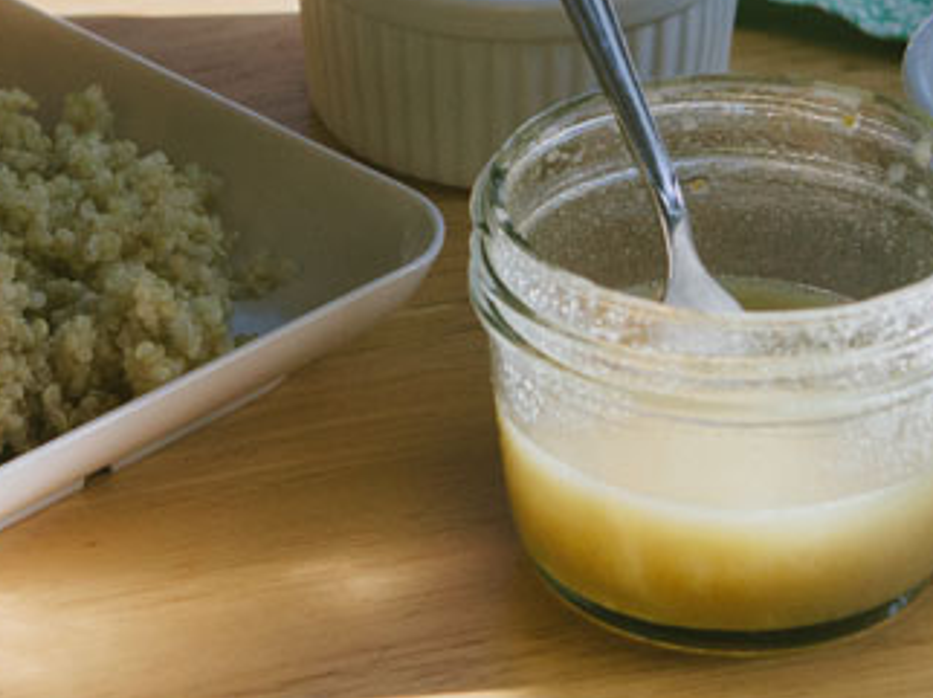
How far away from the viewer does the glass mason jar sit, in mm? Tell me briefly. Seen from the camera, the glass mason jar lies at a depth of 600 mm.
